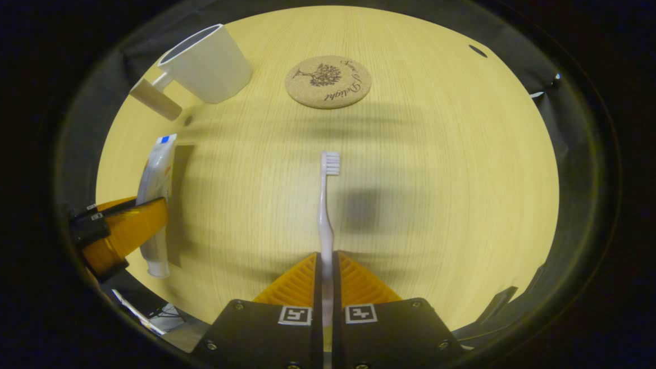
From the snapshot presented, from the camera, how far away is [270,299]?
7.9 centimetres

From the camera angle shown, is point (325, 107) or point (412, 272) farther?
point (325, 107)

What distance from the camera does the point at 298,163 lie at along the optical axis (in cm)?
16.6

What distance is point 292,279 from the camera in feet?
0.333

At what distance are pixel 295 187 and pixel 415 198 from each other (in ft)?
0.356

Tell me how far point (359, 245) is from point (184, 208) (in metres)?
0.202

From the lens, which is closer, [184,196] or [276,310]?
[276,310]

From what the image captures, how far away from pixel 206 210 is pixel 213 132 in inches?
4.03

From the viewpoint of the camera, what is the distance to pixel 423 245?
0.146 metres

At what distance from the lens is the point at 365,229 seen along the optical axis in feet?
0.503

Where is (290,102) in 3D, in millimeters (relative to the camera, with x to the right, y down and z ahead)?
(-39, -100, 178)

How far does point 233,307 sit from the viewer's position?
0.196 feet

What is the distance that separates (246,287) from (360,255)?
5.00 inches

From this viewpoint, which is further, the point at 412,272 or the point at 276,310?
the point at 412,272

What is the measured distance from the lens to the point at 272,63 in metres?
0.192

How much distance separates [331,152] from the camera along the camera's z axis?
16.2 centimetres

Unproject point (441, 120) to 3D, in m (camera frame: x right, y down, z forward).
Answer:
(0.122, -0.081, 0.162)

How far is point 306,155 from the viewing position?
0.548 feet

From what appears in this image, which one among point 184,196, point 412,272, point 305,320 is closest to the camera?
point 305,320

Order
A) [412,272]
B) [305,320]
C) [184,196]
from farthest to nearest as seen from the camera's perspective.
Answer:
[184,196]
[412,272]
[305,320]

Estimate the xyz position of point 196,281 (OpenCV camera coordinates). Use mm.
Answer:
(-165, 134, 157)

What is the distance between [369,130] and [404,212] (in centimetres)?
9.1

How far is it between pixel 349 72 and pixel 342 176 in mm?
141
